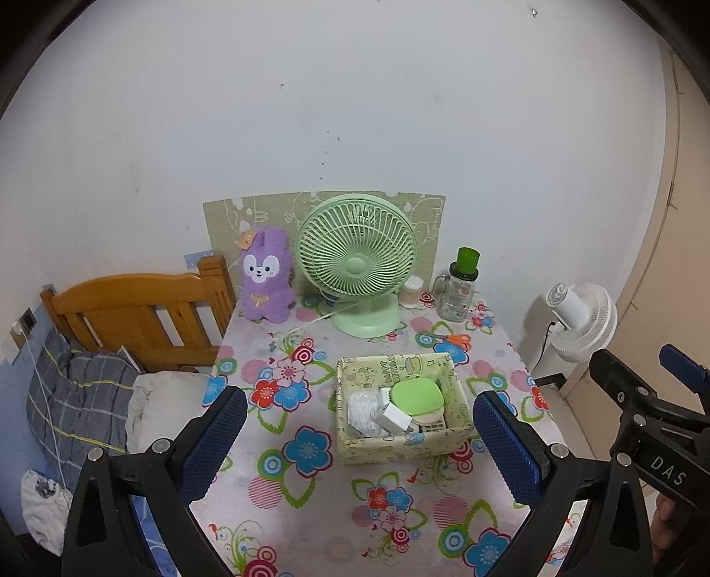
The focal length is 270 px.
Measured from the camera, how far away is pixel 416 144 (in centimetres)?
52.1

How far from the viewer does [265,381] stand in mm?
513

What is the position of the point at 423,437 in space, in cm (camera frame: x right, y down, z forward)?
(8.8, 17.2, 33.4)

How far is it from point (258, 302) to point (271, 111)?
44.0 cm

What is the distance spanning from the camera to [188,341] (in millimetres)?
766

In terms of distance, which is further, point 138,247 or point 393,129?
point 138,247

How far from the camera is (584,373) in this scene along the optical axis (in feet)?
3.560

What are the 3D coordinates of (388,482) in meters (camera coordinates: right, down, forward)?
(0.046, 0.269, 0.365)

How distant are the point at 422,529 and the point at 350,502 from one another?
12.0 centimetres

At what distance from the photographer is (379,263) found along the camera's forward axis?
45.4 cm

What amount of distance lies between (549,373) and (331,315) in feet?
4.359

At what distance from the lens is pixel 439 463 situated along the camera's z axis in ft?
1.275

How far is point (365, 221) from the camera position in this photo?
41.4 centimetres

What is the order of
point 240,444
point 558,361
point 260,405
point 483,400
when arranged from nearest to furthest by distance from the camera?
1. point 483,400
2. point 240,444
3. point 260,405
4. point 558,361

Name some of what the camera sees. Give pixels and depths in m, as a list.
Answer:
- green case (417,396): 0.439 m
- small pot (412,292): 0.680 m
- white plug (396,417): 0.389 m
- fan (357,266): 0.455 m
- jar (457,293): 0.618 m

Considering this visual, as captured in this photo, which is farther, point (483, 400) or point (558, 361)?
point (558, 361)

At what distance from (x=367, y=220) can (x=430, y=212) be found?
296mm

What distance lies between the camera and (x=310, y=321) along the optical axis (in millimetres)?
660
